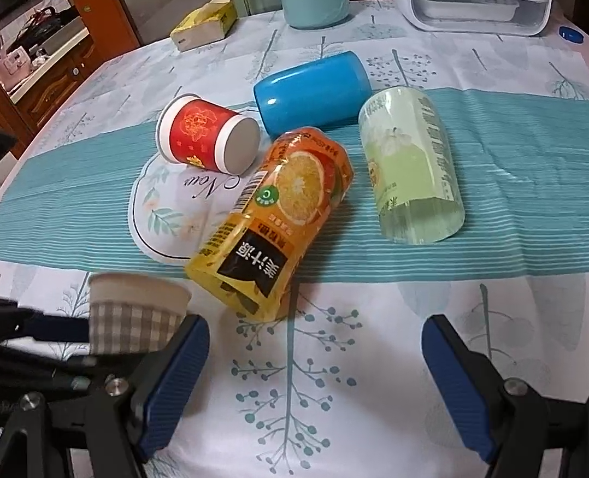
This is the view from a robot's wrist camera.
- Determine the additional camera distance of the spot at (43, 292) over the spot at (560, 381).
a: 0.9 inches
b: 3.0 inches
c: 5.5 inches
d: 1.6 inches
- c
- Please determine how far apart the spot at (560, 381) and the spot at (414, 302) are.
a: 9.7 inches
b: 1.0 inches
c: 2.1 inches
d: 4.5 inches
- d
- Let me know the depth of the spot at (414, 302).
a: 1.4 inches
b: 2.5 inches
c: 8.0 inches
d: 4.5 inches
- c
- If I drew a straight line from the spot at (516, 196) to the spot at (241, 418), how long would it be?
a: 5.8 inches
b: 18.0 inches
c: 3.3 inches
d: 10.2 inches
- d
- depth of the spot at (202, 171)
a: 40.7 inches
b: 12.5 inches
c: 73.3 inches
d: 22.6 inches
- b
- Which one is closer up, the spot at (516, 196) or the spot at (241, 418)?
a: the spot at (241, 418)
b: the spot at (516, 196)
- a
